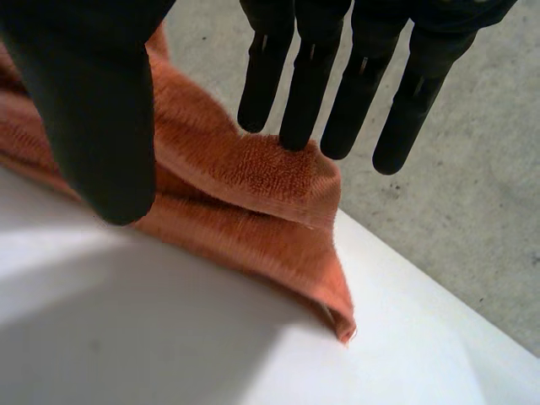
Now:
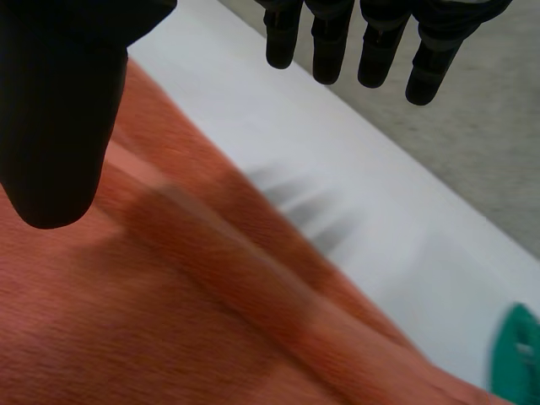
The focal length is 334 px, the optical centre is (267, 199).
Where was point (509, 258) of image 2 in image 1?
[515, 358]
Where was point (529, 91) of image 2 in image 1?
[495, 186]
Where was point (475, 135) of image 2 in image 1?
[451, 226]
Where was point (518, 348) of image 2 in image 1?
out of view
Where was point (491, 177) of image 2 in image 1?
[471, 267]
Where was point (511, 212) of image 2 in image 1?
[494, 301]
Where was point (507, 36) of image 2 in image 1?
[470, 137]
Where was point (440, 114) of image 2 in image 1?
[416, 205]
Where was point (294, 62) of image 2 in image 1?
hidden
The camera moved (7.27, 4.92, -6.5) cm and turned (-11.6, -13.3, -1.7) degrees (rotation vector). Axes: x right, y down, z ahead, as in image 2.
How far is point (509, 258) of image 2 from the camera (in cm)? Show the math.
Same point in image 1: (515, 358)
Lens distortion: small
Without the rotation = (515, 358) rotated by (11.6, 13.3, 1.7) degrees = (627, 316)
Shift in x = 627 − 509 = 118 px
Pixels from centre = 627 − 267 = 360 px
Depth = (focal length × move right − pixels from centre × move ahead) ÷ shift = (334 × 7.27 − 360 × (-6.5)) ÷ 118 = (2428.18 − (-2340)) ÷ 118 = 4768.18 ÷ 118 = 40.4 cm
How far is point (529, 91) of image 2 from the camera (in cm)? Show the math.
Same point in image 1: (495, 186)
Lens distortion: small
Without the rotation = (495, 186) rotated by (11.6, 13.3, 1.7) degrees = (645, 115)
Shift in x = 645 − 529 = 116 px
Pixels from centre = 645 − 267 = 378 px
Depth = (focal length × move right − pixels from centre × move ahead) ÷ shift = (334 × 7.27 − 378 × (-6.5)) ÷ 116 = (2428.18 − (-2457)) ÷ 116 = 4885.18 ÷ 116 = 42.1 cm
